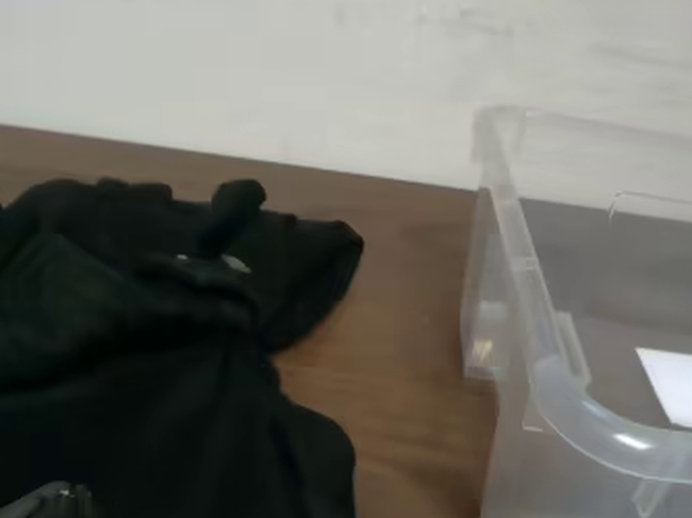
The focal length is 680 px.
Input: Which side of the image, left or right, is nearer to the dark garment near <69, 367>?
[A] left [B] right
Output: [A] left
Input: After a vertical flip of this frame, where would the dark garment near <69, 367> appear: left or right?
[A] right [B] left
Output: [B] left
